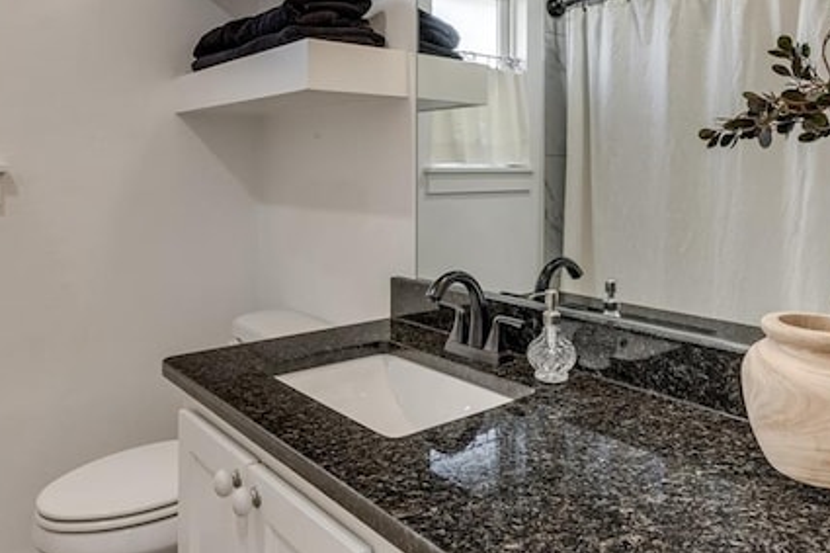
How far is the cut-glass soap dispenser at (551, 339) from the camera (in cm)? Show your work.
Opposite edges: (544, 296), (569, 378)
Real span ≈ 15.2 cm
Span in pixels = sqrt((569 - 544)^2 + (378 - 296)^2) = 86 px
Focal length ≈ 670 px
Depth = focal length * real span / span in pixels = 670 * 15.2 / 86 = 118.4 cm
